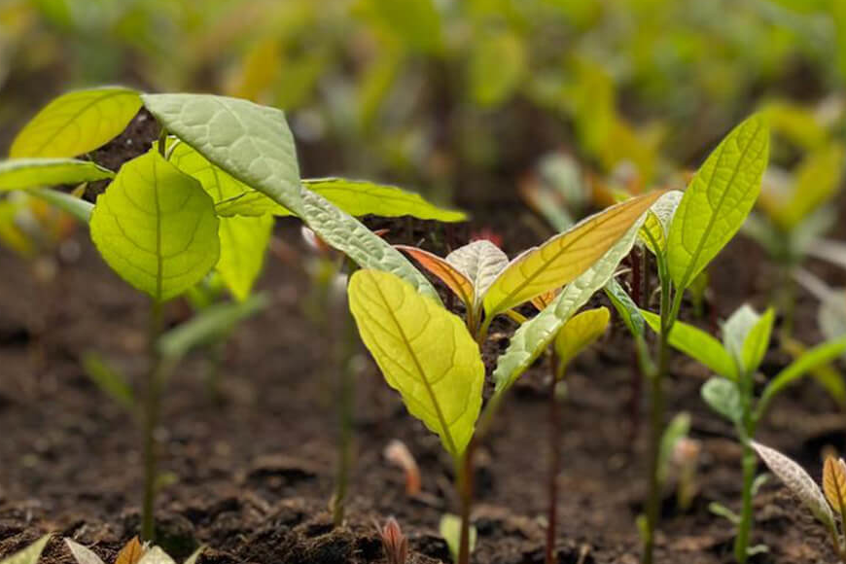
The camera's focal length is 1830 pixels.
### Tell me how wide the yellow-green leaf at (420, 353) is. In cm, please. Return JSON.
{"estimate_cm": 3.0}

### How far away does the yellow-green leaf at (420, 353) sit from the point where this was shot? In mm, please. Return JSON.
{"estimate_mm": 559}

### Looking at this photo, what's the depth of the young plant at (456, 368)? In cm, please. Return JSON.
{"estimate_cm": 56.1}

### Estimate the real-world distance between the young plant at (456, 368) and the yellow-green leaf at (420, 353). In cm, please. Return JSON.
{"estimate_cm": 1.2}

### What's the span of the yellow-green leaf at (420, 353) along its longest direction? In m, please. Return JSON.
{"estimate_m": 0.062}

